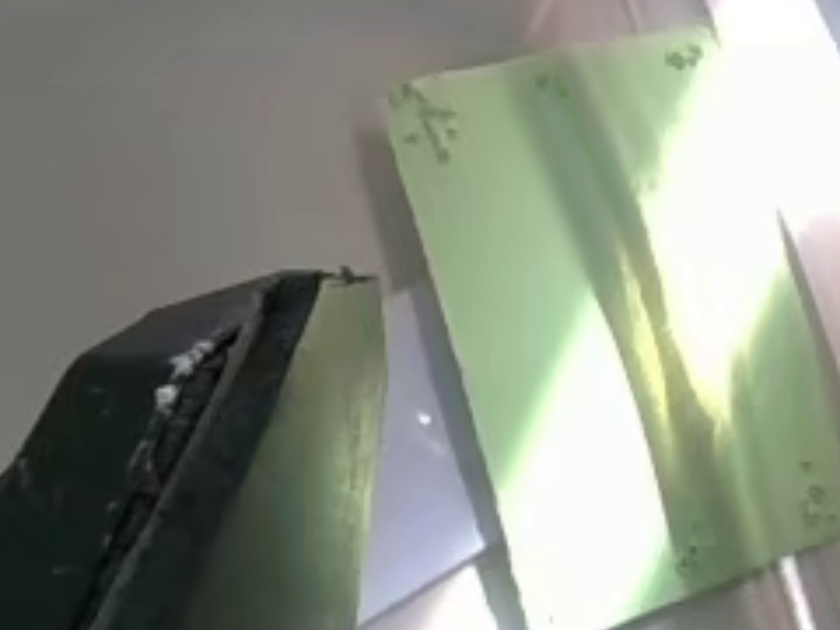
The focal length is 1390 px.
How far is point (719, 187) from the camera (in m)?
0.193
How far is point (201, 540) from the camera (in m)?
0.065
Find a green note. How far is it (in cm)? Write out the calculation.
Location: (614, 351)
Edges: (551, 51), (704, 593)
Size in the image = √((704 - 551)² + (593 - 51)²) = 563 px
Actual size ≈ 7.6 cm
Distance = focal length · actual size / size in the image = 1390 · 7.6 / 563 = 18.8 cm
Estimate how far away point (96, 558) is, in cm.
6.3
